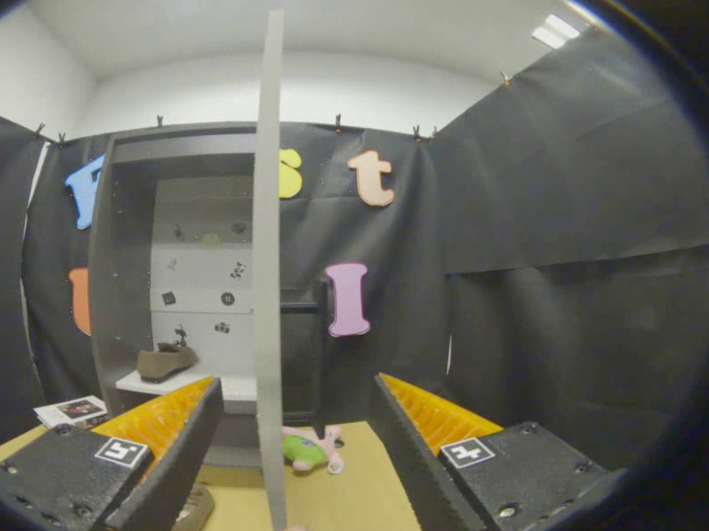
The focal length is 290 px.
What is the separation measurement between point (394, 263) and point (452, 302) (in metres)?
0.305

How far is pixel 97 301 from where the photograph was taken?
1.331 feet

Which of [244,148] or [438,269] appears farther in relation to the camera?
[438,269]

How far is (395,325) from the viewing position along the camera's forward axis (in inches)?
42.60

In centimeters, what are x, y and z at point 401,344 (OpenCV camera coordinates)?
(19.2, 34.5, 108.1)

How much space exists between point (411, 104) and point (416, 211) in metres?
0.961

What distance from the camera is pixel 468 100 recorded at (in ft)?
5.462

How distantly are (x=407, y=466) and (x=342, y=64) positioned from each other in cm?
214.2

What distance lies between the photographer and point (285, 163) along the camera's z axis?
1.027m

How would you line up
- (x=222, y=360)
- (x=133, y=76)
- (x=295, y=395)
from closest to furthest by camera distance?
(x=222, y=360), (x=295, y=395), (x=133, y=76)

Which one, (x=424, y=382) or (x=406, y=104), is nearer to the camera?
(x=424, y=382)

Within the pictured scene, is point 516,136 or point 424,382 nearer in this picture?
point 516,136

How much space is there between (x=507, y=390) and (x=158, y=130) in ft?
4.366

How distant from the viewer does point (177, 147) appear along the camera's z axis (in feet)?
1.571

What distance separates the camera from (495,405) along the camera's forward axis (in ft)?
2.764

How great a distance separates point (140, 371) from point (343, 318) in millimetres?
705

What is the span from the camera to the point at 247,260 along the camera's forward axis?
0.738 m

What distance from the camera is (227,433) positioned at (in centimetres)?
58.7

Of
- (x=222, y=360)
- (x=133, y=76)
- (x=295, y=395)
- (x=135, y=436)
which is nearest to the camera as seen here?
(x=135, y=436)

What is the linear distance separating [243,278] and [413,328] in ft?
2.241

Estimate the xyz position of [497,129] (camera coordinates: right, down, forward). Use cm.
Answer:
(54.4, -53.9, 82.3)

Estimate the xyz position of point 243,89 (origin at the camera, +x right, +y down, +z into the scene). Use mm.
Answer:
(-594, -1234, 1343)

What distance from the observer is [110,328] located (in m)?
0.442
